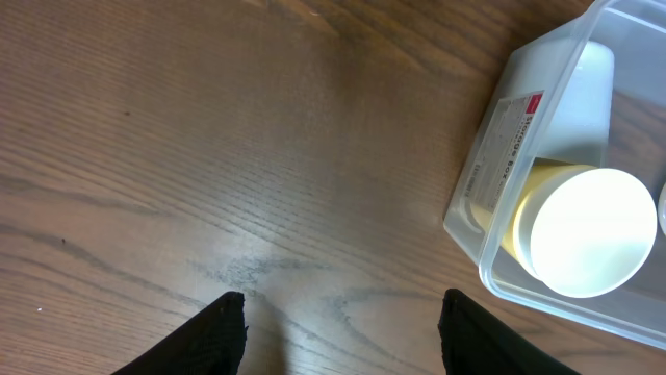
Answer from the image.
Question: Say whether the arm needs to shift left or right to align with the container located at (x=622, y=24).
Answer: Right

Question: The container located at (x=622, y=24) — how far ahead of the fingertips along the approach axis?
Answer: 15.2 cm

